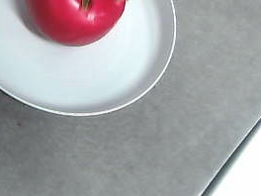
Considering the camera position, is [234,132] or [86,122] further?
[234,132]

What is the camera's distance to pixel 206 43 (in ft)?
1.41

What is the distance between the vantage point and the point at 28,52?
36.5cm

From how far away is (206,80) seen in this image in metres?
0.42

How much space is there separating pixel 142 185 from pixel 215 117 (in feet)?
0.32

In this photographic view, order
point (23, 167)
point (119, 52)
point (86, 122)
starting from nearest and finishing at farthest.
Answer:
point (23, 167)
point (86, 122)
point (119, 52)

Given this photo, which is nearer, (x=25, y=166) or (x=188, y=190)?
(x=25, y=166)

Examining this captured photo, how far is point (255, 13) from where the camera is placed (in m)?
0.46

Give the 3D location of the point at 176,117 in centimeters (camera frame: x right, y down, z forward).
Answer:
(4.1, 1.7, 39.6)

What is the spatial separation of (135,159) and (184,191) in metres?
0.05

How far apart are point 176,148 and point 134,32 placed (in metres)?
0.11

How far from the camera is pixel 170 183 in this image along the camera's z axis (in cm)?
37.5

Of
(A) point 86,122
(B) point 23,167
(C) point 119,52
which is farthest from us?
(C) point 119,52

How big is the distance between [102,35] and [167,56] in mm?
73

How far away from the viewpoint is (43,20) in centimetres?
33.6

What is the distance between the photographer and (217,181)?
0.39 metres

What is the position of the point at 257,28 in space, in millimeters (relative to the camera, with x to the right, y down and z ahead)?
(130, -71, 458)

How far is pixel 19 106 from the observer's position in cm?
35.3

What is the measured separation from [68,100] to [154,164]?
0.09 m

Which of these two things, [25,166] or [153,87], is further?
[153,87]

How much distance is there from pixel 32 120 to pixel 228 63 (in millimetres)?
196

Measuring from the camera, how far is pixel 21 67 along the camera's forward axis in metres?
0.36

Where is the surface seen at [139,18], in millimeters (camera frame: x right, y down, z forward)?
(9, -73, 411)
